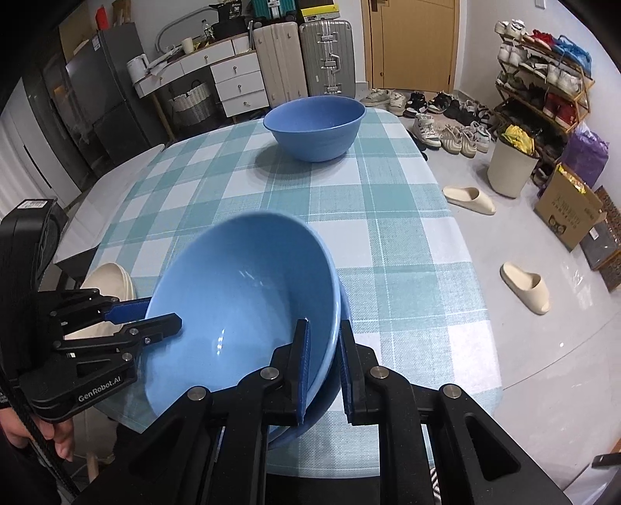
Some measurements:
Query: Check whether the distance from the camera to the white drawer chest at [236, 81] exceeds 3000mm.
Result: no
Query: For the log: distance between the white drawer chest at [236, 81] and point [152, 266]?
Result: 1638mm
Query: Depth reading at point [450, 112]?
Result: 1340mm
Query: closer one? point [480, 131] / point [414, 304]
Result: point [414, 304]
